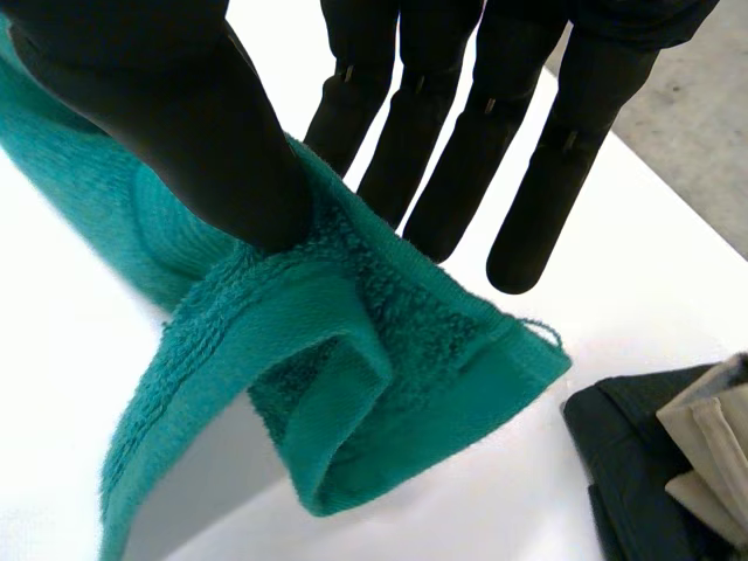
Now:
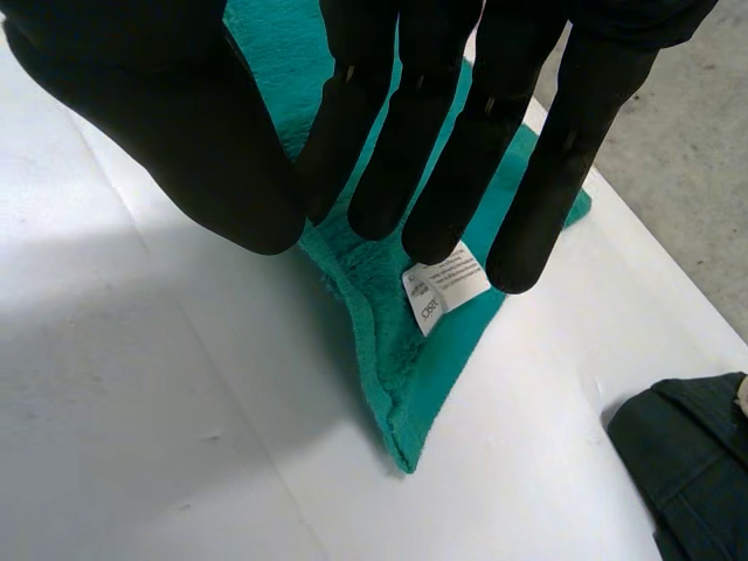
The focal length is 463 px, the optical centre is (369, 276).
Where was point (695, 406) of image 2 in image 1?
[620, 398]
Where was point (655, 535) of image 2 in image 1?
[589, 488]
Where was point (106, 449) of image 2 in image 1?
[234, 431]
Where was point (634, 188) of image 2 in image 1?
[681, 176]
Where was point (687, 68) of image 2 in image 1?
[725, 56]
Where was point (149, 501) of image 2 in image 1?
[253, 454]
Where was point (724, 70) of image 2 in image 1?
out of view
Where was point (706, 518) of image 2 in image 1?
[610, 475]
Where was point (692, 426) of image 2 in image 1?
[615, 413]
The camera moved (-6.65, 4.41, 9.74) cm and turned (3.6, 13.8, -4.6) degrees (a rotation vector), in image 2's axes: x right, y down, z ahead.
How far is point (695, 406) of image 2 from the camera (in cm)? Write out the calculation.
Match in image 1: (620, 398)
Lens distortion: small
Corrected for the turn = (620, 398) rotated by (-3.6, -13.8, 4.6) degrees = (483, 431)
Disparity in x = 483 - 695 = -212 px
Pixels from centre = 483 - 369 = 114 px
Depth = (focal length * move right - pixels from centre * move ahead) / disparity = (463 * (-6.65) - 114 * 9.74) / (-212) = (-3078.95 - 1110.36) / (-212) = -4189.31 / (-212) = 19.8 cm
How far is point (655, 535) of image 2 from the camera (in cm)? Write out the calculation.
Match in image 1: (589, 488)
Lens distortion: small
Corrected for the turn = (589, 488) rotated by (-3.6, -13.8, 4.6) degrees = (451, 519)
Disparity in x = 451 - 655 = -204 px
Pixels from centre = 451 - 369 = 82 px
Depth = (focal length * move right - pixels from centre * move ahead) / disparity = (463 * (-6.65) - 82 * 9.74) / (-204) = (-3078.95 - 798.68) / (-204) = -3877.63 / (-204) = 19.0 cm
